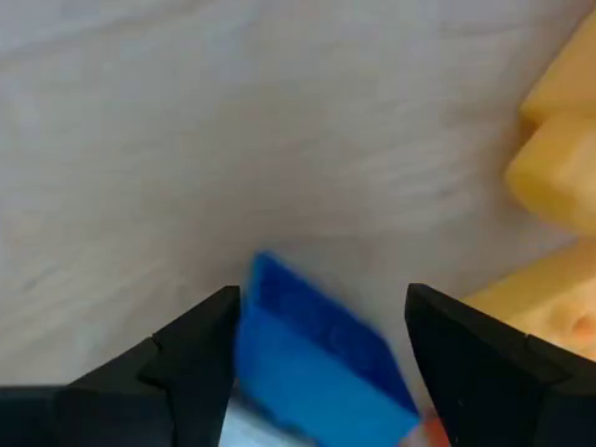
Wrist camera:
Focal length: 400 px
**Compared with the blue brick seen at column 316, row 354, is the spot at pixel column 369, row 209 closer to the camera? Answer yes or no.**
no

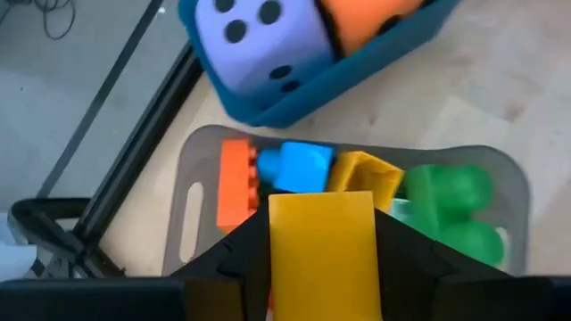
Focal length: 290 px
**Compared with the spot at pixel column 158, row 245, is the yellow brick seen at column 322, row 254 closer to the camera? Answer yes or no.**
yes

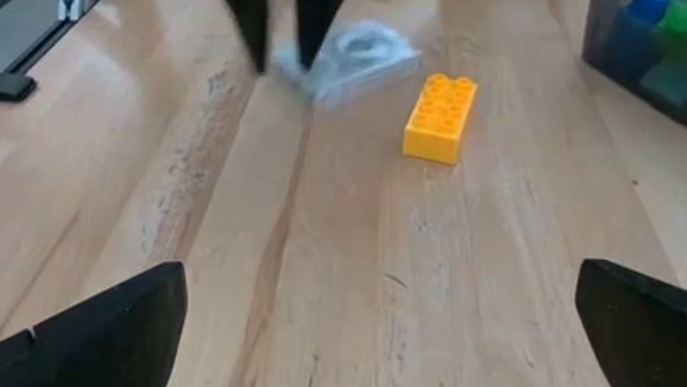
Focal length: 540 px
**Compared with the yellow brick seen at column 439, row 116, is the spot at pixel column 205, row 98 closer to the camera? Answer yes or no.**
no

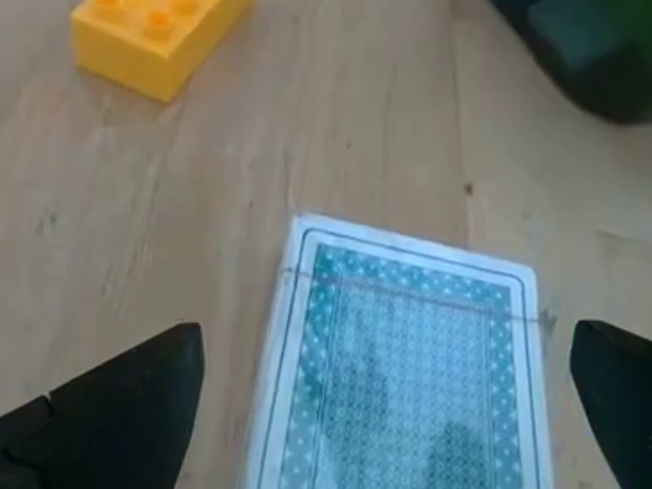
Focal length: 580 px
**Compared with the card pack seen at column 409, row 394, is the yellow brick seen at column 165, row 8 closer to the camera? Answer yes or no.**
no

